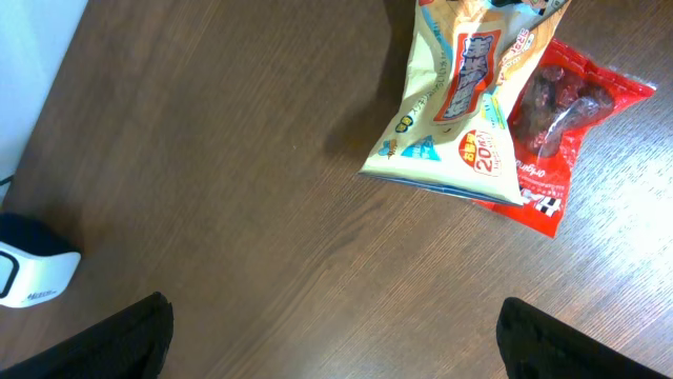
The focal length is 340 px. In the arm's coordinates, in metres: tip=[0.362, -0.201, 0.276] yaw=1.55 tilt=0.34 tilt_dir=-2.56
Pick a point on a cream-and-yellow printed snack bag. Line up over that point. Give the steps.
Cream-and-yellow printed snack bag: pixel (443, 152)
Going straight down, the gripper lands at: (386, 182)
Error right in the image: about 0.049 m
Error up in the image: about 0.037 m
Image right, in the arm's axes = (cos(yaw), sin(yaw)) = (cos(1.55), sin(1.55)) = (0.021, 1.000)
Image up, in the arm's axes = (-sin(yaw), cos(yaw)) = (-1.000, 0.021)
Move = error right * image right + error up * image up = 0.049 * (0.021, 1.000) + 0.037 * (-1.000, 0.021) = (-0.036, 0.050) m
Goal = tip + move = (0.362, -0.201) + (-0.036, 0.050) = (0.326, -0.151) m
Distance to move = sqrt((-0.036)^2 + 0.050^2) = 0.062 m
Lined up before moving (within 0.02 m)? 0.062 >= 0.02, so no
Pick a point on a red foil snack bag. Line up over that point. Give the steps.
Red foil snack bag: pixel (575, 93)
Going straight down, the gripper lands at: (386, 182)
Error right in the image: about 0.157 m
Error up in the image: about 0.086 m
Image right, in the arm's axes = (cos(yaw), sin(yaw)) = (cos(1.55), sin(1.55)) = (0.021, 1.000)
Image up, in the arm's axes = (-sin(yaw), cos(yaw)) = (-1.000, 0.021)
Move = error right * image right + error up * image up = 0.157 * (0.021, 1.000) + 0.086 * (-1.000, 0.021) = (-0.083, 0.159) m
Goal = tip + move = (0.362, -0.201) + (-0.083, 0.159) = (0.279, -0.042) m
Distance to move = sqrt((-0.083)^2 + 0.159^2) = 0.179 m
Lined up before moving (within 0.02 m)? 0.179 >= 0.02, so no
